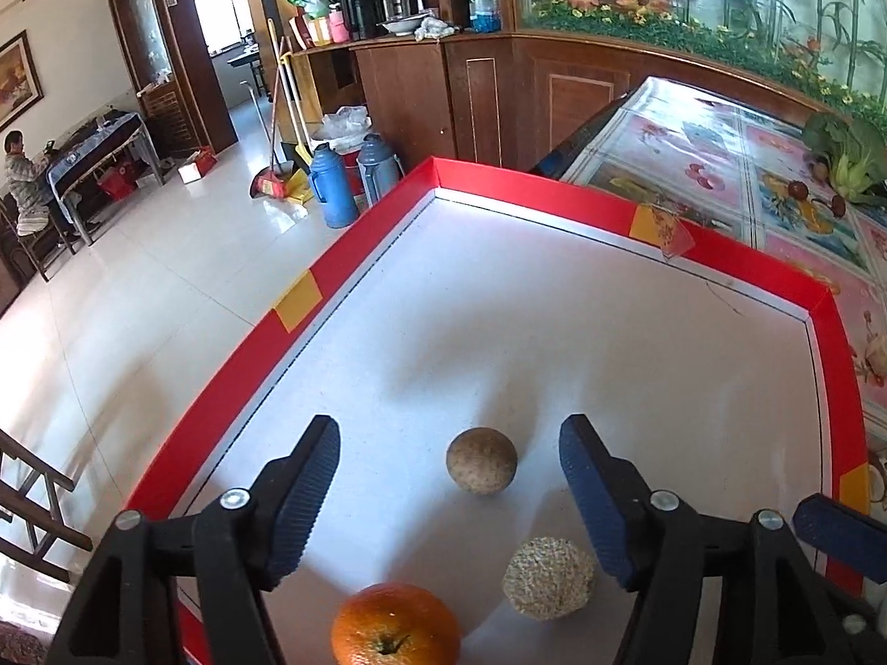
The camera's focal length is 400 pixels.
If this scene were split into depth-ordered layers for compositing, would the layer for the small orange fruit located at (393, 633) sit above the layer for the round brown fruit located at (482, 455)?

Yes.

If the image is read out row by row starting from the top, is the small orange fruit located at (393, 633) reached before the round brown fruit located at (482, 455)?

No.

